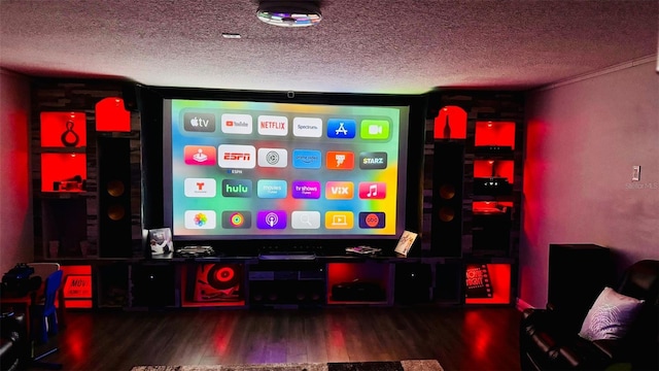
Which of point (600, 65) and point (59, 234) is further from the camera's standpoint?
point (59, 234)

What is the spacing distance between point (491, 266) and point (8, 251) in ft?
17.8

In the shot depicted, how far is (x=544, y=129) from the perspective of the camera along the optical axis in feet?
15.2

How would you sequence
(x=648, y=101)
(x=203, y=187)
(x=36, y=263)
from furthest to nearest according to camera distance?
(x=203, y=187), (x=36, y=263), (x=648, y=101)

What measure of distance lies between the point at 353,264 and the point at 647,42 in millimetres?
3638

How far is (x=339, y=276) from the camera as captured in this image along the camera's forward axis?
17.4ft

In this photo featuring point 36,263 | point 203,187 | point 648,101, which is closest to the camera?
point 648,101

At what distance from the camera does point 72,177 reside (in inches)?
191

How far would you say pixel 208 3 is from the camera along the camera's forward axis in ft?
7.24

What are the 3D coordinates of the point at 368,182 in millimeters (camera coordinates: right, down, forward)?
(482, -32, 5234)

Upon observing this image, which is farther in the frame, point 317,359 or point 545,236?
point 545,236

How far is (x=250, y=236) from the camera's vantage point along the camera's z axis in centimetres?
512

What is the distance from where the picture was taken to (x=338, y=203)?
5211 mm

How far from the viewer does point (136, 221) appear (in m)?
4.75

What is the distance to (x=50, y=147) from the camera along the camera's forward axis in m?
4.56

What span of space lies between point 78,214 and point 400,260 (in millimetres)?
3813

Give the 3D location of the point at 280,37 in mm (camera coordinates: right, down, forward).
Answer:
(-329, -993, 2820)

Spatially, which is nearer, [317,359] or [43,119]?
[317,359]

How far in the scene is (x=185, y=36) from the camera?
111 inches

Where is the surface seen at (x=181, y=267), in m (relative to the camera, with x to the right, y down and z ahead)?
(-1.68, 0.93, 4.77)

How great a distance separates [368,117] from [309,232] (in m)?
1.59

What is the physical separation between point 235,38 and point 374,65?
1.27 metres

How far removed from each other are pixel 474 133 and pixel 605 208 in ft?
5.53
